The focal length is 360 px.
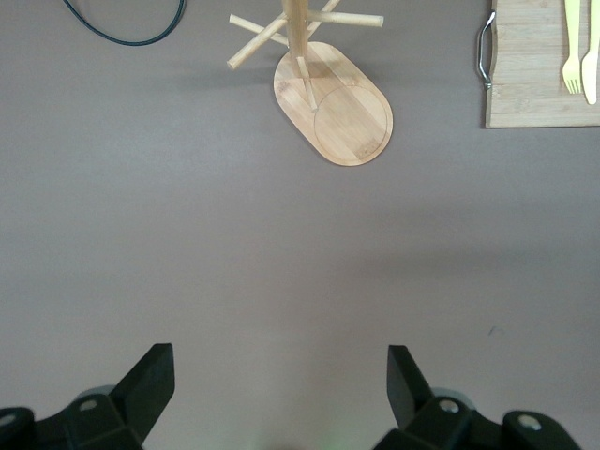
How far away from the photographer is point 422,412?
10.5cm

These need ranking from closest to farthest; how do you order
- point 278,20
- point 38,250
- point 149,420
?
1. point 149,420
2. point 278,20
3. point 38,250

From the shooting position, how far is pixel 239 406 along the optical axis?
0.683 meters

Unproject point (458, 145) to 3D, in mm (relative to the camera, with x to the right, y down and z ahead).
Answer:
(261, -139, 606)

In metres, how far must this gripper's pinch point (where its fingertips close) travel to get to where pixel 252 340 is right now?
0.524

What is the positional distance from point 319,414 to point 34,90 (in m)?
0.756

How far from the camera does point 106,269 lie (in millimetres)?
642

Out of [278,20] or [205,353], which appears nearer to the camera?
[278,20]

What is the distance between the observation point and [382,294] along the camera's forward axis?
0.647 m

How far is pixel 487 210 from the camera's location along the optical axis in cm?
62.3

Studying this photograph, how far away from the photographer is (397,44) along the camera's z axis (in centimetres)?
58.2

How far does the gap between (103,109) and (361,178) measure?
44.6cm

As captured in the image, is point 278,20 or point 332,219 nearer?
point 278,20

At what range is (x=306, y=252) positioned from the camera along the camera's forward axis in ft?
2.086

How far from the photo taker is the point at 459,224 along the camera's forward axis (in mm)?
627

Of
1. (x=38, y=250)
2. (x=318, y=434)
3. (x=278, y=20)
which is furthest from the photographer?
(x=318, y=434)

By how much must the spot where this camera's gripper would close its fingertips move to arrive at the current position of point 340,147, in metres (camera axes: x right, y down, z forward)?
(0.073, -0.196, 0.435)

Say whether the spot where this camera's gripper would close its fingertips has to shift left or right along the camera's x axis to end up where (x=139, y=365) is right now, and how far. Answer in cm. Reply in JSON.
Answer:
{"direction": "left", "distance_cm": 4.9}

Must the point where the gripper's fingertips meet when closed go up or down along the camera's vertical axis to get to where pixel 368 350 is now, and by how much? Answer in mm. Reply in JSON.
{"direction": "down", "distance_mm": 160}

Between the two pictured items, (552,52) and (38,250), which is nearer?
(552,52)

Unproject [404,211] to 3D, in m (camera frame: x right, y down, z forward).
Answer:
(0.174, -0.030, 0.624)

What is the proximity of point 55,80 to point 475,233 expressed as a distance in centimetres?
75.2

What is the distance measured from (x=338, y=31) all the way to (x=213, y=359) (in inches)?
23.91

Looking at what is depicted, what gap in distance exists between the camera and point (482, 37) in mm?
575

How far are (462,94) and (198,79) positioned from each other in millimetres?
434

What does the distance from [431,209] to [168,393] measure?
0.561 meters

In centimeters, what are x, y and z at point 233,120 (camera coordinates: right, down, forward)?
(-11.5, -18.0, 60.2)
